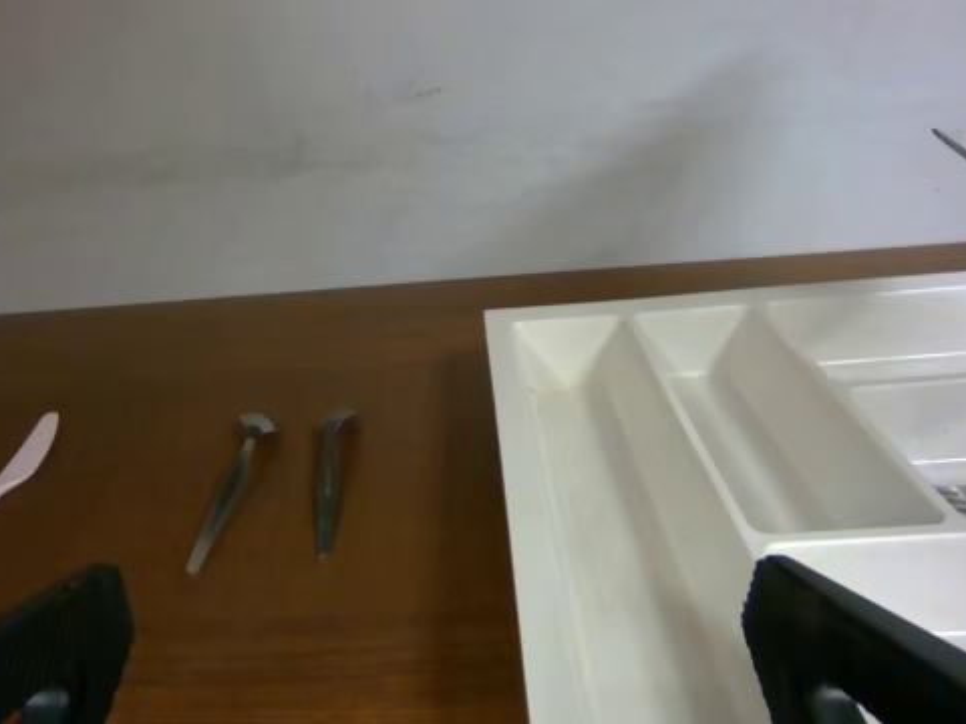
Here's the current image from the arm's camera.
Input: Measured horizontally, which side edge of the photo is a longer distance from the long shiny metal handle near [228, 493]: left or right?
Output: right
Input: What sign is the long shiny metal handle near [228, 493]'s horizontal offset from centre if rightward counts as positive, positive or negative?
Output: negative
